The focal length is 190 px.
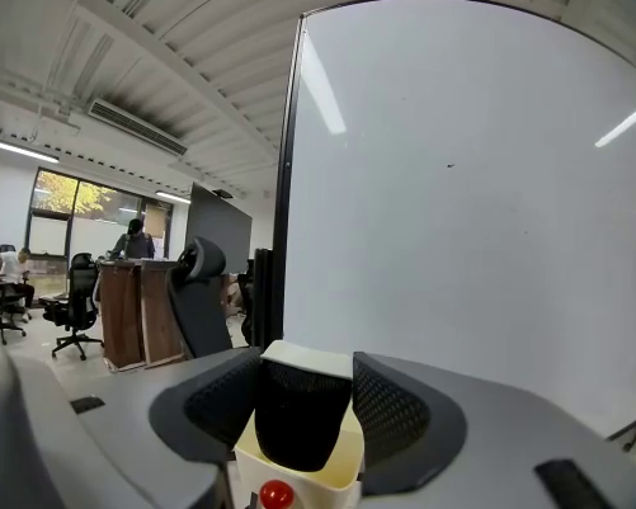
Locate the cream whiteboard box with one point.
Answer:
(339, 482)

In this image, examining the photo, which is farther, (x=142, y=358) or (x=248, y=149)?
(x=248, y=149)

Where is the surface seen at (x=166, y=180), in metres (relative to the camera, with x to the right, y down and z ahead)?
(-2.715, -1.318, 2.754)

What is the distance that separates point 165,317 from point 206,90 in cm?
219.5

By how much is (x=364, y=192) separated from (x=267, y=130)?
2.774 meters

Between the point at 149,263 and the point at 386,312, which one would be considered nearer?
the point at 386,312

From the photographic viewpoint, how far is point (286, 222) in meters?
0.243

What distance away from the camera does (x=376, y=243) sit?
0.682 ft

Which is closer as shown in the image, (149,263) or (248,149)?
(149,263)

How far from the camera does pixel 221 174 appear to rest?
10.548 feet

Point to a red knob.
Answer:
(274,495)

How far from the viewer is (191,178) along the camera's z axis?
281.6 centimetres

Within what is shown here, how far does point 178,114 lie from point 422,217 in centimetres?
295.2

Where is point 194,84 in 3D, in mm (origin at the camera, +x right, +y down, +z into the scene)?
(-1211, -1695, 1297)

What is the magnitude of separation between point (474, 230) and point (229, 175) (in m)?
3.892

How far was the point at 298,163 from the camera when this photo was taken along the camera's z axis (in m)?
0.245

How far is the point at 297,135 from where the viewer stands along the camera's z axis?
24.9 cm

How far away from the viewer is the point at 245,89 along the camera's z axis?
64.31 inches

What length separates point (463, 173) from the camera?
17.6cm

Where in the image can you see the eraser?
[301, 420]
